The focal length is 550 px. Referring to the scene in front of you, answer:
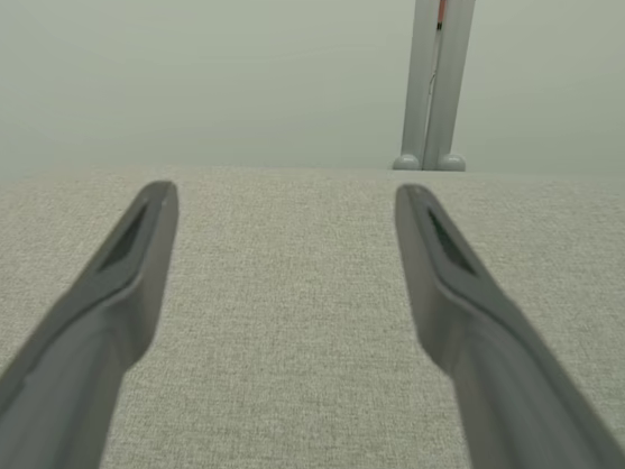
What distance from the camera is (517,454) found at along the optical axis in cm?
6.8

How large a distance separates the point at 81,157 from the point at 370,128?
432mm

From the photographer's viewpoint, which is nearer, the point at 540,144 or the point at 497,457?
the point at 497,457

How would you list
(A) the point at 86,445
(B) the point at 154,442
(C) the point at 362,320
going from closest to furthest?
1. (A) the point at 86,445
2. (B) the point at 154,442
3. (C) the point at 362,320

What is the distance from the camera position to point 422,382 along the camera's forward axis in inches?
10.93

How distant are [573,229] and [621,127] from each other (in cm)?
50.1

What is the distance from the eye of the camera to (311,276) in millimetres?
340

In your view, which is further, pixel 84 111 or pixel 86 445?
pixel 84 111

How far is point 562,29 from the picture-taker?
28.44 inches

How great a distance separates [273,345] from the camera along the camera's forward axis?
29.4 cm

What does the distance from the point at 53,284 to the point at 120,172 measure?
0.171 meters

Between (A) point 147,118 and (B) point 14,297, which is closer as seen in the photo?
(B) point 14,297

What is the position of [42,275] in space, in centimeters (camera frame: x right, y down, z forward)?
(-17.3, 2.7, 34.4)

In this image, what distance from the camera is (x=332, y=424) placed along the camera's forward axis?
25.6cm

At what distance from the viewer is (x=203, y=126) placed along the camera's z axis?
30.50 inches

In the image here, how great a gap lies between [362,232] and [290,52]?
424 millimetres

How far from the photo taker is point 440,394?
0.271 metres

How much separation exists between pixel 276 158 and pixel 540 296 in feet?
1.740

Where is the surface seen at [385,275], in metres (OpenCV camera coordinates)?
(0.044, 0.024, 0.344)

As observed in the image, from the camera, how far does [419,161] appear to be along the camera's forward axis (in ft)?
2.703

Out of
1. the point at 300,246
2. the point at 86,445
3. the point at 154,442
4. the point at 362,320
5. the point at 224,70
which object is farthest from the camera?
the point at 224,70

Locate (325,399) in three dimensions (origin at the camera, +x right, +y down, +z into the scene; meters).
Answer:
(0.006, 0.076, 0.267)

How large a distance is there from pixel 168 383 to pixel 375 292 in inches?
5.03
